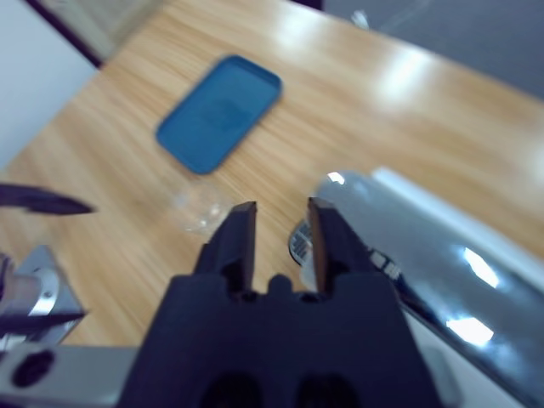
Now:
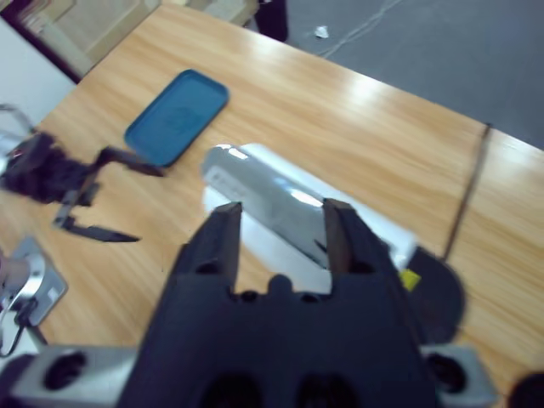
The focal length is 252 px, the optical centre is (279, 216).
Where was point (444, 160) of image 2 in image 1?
out of view
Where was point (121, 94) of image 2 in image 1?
[151, 83]
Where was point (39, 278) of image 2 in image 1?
[51, 299]
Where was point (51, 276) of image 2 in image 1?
[65, 297]
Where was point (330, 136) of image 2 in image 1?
[414, 145]
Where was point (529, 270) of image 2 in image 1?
out of view
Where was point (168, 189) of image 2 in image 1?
[208, 202]
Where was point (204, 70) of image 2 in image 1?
[250, 56]
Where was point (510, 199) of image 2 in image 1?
out of view
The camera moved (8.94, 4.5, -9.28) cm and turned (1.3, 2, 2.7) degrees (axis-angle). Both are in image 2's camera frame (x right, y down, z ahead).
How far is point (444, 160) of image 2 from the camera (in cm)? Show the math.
In image 1: out of view, so can't triangulate
Depth by eye ~ 42.7 cm
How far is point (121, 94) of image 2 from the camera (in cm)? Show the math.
In image 1: (151, 83)
Lens distortion: small
Without the rotation = (151, 83) rotated by (-1.3, -2, -2.7) degrees = (135, 94)
Parallax in x = 135 - 121 = 14 px
Pixels from centre = 135 - 279 = -144 px
Depth = (focal length * move right - pixels from centre * move ahead) / parallax = (252 * 8.94 - (-144) * (-9.28)) / 14 = (2252.88 - 1336.32) / 14 = 916.56 / 14 = 65.5 cm
